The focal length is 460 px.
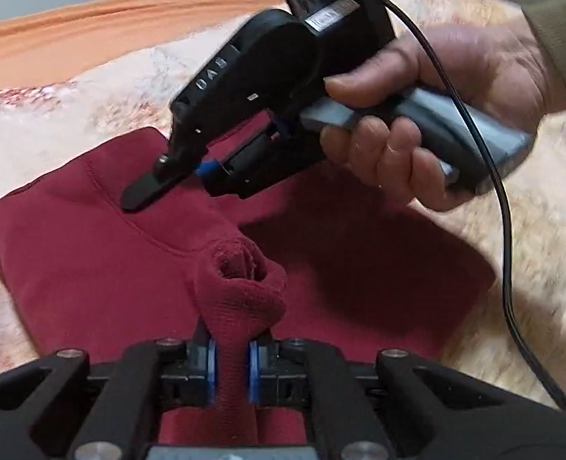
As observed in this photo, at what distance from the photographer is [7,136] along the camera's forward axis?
388 millimetres

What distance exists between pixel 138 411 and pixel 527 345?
1.017 ft

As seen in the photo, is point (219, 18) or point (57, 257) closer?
point (57, 257)

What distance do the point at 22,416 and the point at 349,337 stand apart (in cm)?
23.5

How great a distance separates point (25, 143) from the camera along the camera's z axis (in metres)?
0.388

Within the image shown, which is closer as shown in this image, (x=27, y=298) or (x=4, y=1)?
(x=27, y=298)

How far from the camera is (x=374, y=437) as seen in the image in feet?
0.218

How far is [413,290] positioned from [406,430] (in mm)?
253

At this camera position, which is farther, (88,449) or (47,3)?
(47,3)

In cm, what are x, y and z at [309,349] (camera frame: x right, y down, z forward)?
(0.7, 2.8, 10.5)

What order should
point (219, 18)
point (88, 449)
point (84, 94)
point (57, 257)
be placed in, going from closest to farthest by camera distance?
point (88, 449), point (57, 257), point (84, 94), point (219, 18)

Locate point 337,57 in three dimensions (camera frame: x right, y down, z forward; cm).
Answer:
(3.2, -9.7, 24.5)

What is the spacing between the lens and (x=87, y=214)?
303 millimetres

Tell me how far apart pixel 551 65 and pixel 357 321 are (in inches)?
7.88

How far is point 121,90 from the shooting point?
48.4cm

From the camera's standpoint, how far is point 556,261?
0.402 metres

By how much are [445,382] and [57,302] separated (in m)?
0.237

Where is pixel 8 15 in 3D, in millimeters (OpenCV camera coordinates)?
(-1405, -1127, 1880)

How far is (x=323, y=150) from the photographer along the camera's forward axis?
0.863 feet

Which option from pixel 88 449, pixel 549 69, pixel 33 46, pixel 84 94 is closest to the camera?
pixel 88 449

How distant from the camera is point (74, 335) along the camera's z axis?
0.237 meters

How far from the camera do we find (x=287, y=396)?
0.102m

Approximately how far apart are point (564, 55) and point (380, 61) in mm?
113
